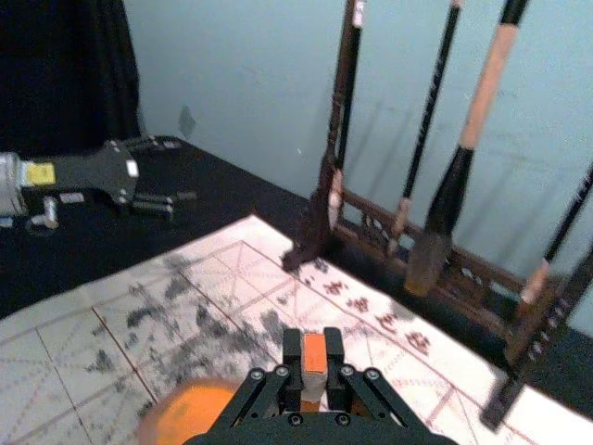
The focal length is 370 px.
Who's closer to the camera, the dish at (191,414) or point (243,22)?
the dish at (191,414)

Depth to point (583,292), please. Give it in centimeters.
25.1 cm

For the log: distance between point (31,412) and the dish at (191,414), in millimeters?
127 mm

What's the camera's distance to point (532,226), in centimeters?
38.6 cm

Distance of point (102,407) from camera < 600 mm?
yes

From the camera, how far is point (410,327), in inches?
14.6 in

